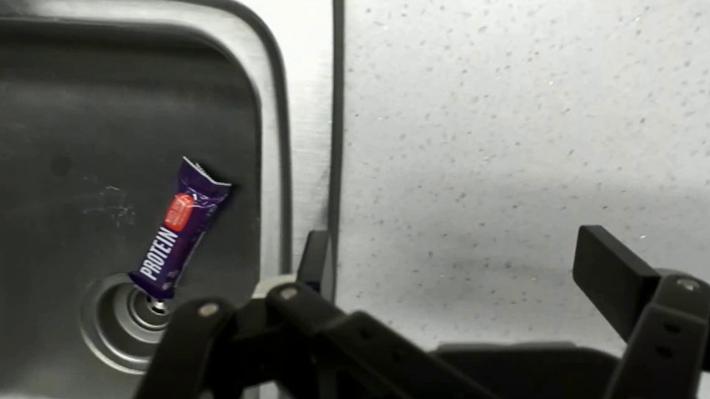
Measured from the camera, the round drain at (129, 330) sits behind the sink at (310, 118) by 24.4 cm.
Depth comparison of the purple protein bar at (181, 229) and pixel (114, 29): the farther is the purple protein bar at (181, 229).
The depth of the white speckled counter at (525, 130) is 25.4 cm.
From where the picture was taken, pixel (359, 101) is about 26.1 cm away.
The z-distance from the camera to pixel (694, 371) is 7.6 cm.
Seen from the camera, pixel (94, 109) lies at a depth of 41.6 cm.
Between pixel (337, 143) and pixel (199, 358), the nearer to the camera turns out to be pixel (199, 358).
